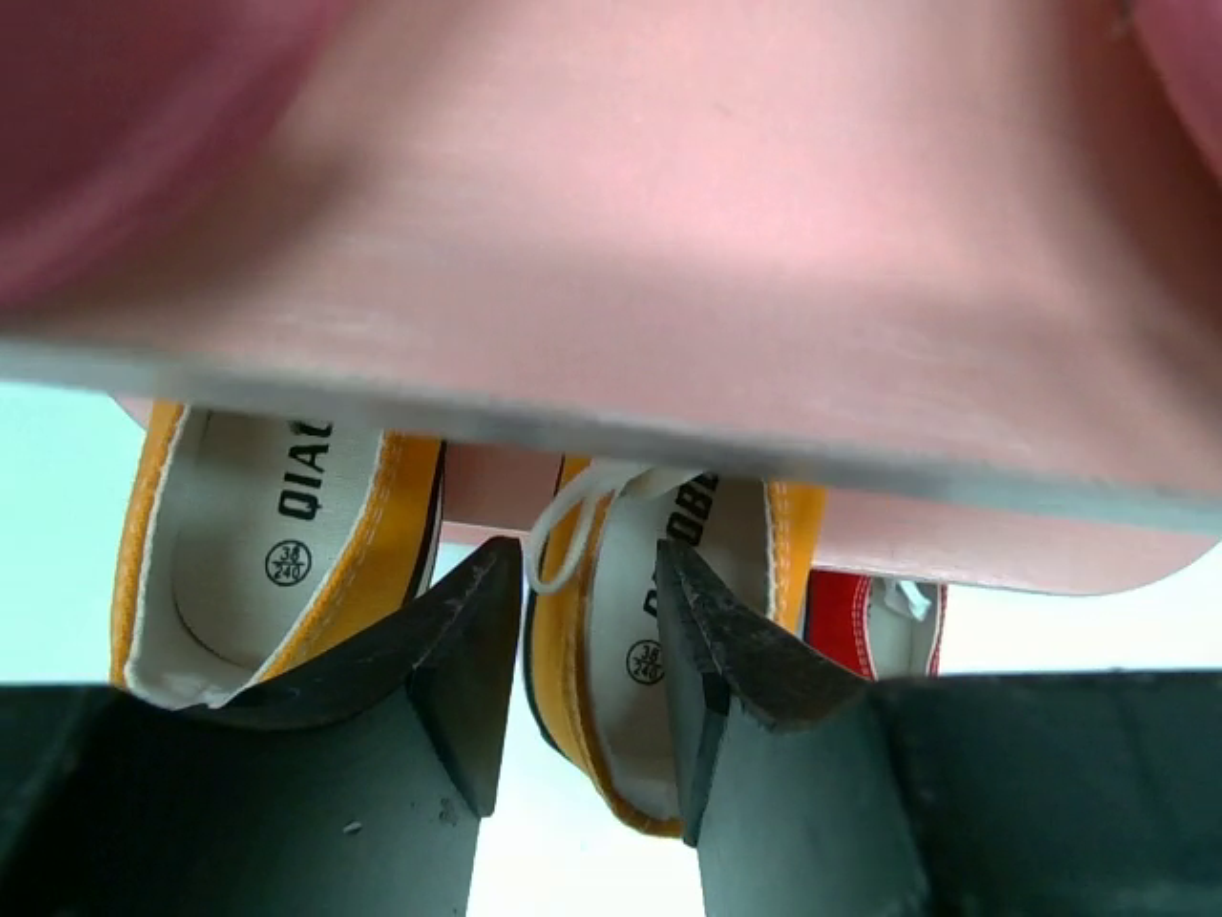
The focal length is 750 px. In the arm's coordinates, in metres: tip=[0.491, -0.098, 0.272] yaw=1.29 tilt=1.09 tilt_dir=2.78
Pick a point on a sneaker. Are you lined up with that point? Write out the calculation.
Sneaker: at (875, 625)
Spot straight below the gripper: (580, 554)
Gap right in the image ≈ 0.152 m
Gap up in the image ≈ -0.018 m
Image right, in the arm's axes = (cos(yaw), sin(yaw)) = (cos(1.29), sin(1.29)) = (0.277, 0.961)
Image up, in the arm's axes = (-sin(yaw), cos(yaw)) = (-0.961, 0.277)
Move = gap right × image right + gap up × image up = 0.152 × (0.277, 0.961) + (-0.018) × (-0.961, 0.277) = (0.059, 0.141) m
New position = tip + move = (0.491, -0.098) + (0.059, 0.141) = (0.550, 0.043) m
Length of the move = √(0.059² + 0.141²) = 0.153 m
Lined up (within 0.02 m)? 0.153 ≥ 0.02, so no
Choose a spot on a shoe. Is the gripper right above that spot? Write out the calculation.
Shoe: at (277, 535)
Spot straight below the gripper: (580, 554)
Gap right in the image ≈ -0.069 m
Gap up in the image ≈ 0.006 m
Image right, in the arm's axes = (cos(yaw), sin(yaw)) = (cos(1.29), sin(1.29)) = (0.277, 0.961)
Image up, in the arm's axes = (-sin(yaw), cos(yaw)) = (-0.961, 0.277)
Move = gap right × image right + gap up × image up = -0.069 × (0.277, 0.961) + 0.006 × (-0.961, 0.277) = (-0.025, -0.065) m
New position = tip + move = (0.491, -0.098) + (-0.025, -0.065) = (0.466, -0.163) m
Length of the move = √((-0.025)² + (-0.065)²) = 0.070 m
Lined up (within 0.02 m)? 0.070 ≥ 0.02, so no
